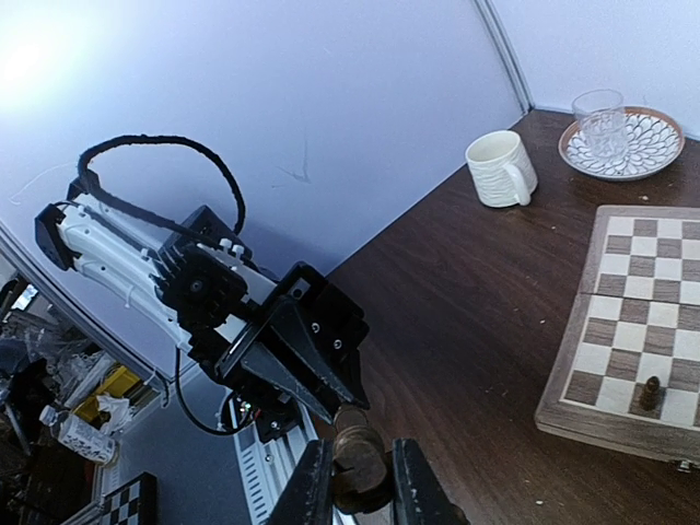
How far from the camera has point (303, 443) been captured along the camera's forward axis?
16.64 inches

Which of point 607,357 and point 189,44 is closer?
point 607,357

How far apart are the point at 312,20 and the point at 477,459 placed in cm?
67.6

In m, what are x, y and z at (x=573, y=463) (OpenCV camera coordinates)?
(0.189, 0.176, 0.249)

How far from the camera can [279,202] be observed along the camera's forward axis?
2.155 ft

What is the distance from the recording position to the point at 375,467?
7.6 cm

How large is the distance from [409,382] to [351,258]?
0.30m

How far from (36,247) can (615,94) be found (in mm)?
984

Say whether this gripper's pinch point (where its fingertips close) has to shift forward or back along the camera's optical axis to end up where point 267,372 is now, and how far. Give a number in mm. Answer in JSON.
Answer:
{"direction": "forward", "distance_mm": 113}

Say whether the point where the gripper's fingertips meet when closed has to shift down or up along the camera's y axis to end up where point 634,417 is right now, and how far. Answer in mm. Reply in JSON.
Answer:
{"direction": "down", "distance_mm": 74}

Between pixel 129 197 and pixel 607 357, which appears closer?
pixel 607 357

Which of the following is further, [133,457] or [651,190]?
[133,457]

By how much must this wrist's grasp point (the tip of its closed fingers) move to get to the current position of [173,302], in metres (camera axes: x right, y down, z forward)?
(-0.099, -0.032, 0.090)

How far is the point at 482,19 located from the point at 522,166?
16.20 inches

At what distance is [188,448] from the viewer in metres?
0.52

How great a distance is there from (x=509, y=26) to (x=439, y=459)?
0.79 meters

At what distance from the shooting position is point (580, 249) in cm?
40.4

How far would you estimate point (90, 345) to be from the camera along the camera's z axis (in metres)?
0.73

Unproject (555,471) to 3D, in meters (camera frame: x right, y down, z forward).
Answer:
(0.174, 0.184, 0.254)

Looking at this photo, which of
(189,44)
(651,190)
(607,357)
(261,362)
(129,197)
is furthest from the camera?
(129,197)

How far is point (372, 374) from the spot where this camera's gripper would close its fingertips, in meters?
0.37

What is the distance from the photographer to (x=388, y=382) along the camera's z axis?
1.409 feet

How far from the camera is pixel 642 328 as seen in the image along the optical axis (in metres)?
0.27

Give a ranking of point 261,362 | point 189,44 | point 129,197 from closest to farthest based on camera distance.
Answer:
point 261,362 < point 189,44 < point 129,197

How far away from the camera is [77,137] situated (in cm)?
47.0

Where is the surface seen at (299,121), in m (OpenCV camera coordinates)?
(-0.098, -0.240, 0.612)

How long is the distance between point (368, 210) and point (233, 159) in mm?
278
